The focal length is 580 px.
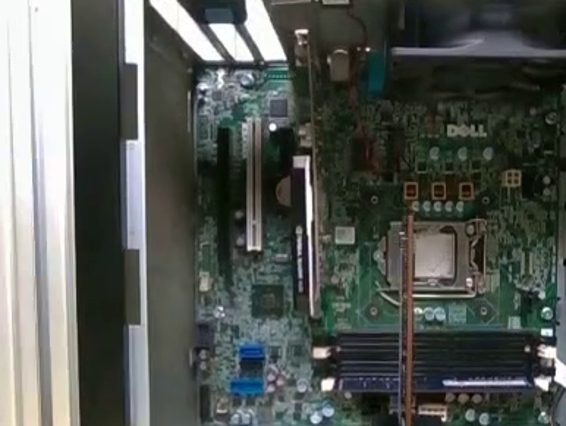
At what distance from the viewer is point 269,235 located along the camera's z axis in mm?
397

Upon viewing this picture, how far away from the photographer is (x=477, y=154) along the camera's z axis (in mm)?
381

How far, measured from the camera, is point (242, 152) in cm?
39.7

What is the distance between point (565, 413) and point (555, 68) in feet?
0.820

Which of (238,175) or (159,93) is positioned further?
(238,175)

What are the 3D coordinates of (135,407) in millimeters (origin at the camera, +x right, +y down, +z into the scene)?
(-63, 83, 251)

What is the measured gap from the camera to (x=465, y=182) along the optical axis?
37.5cm

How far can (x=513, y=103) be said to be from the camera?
37.8 centimetres

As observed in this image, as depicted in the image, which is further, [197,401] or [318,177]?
[197,401]

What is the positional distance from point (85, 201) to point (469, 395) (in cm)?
27.1

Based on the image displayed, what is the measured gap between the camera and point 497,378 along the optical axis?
1.187 ft

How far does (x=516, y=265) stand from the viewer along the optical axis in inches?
14.78

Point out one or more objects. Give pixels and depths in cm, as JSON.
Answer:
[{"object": "ram", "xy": [475, 362], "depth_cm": 37.0}]

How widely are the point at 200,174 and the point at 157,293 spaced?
0.319 ft

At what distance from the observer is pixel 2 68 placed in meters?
0.436

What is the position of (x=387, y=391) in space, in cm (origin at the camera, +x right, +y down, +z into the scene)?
(6.8, 11.7, 36.8)

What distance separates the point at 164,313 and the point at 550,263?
252 millimetres

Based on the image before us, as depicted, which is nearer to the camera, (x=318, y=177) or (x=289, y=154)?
(x=318, y=177)
